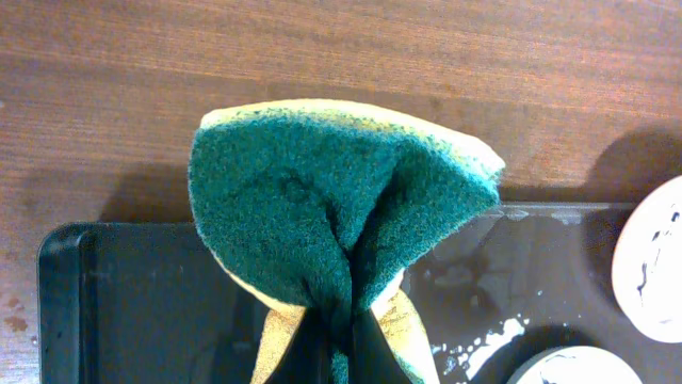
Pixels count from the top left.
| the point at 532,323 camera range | 35.3 cm. |
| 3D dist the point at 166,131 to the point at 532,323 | 39.0 cm. |
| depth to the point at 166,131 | 27.4 cm. |
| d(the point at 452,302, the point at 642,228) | 21.1 cm. |
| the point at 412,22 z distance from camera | 30.6 cm. |
